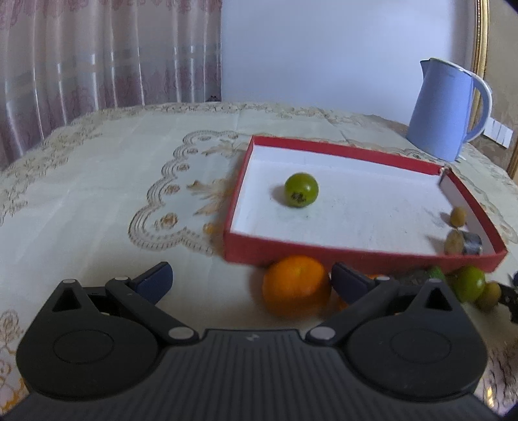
Input: In the frame, is the red box @ (403, 196) to the right or to the left of the small green round fruit @ (301, 187)?
Output: right
Input: If the robot picked up the blue kettle @ (437, 127) and set it down at the small green round fruit @ (301, 187), would the object move farther from the camera or closer to the camera?
Output: closer
Input: What horizontal direction, left or right, takes the blue kettle @ (437, 127) to the small green round fruit @ (301, 187) in this picture?
Output: left
Input: Quick one: in the image, is the brown fruit @ (457, 217) right of the small green round fruit @ (301, 187) or left of it?
Output: right
Input: Robot gripper fingers open to 0.05 metres: is the small green round fruit @ (301, 187) narrow enough to fit between them? True or false?
Output: True
Input: Toward the blue kettle @ (437, 127): does the brown fruit @ (457, 217) go closer to the camera or farther from the camera?
Output: farther
Input: With respect to the camera, is the blue kettle @ (437, 127) moved farther or closer when it's brought to the red box @ (403, 196)?
Output: closer
